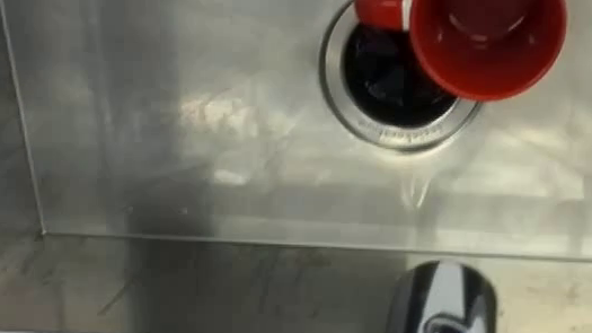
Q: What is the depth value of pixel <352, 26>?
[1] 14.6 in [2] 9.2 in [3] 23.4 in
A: [3]
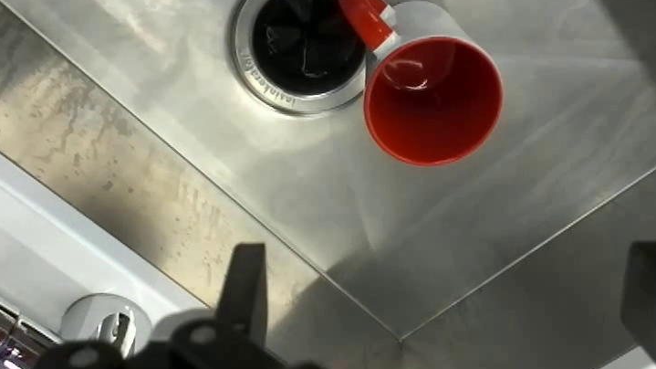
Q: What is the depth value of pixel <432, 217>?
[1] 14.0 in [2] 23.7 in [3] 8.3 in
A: [2]
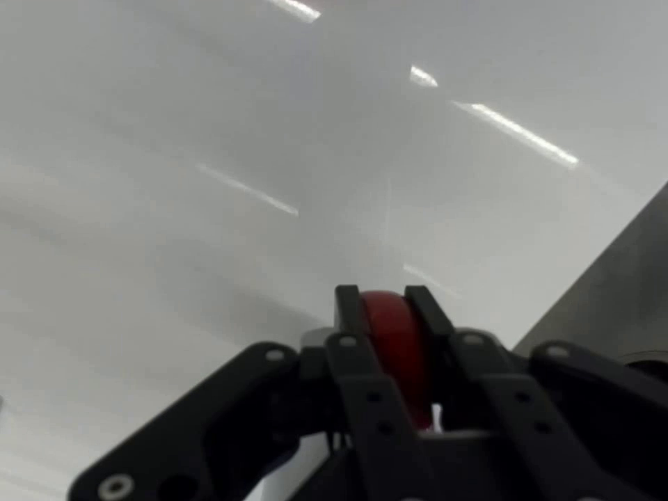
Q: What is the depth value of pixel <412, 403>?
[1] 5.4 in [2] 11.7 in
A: [1]
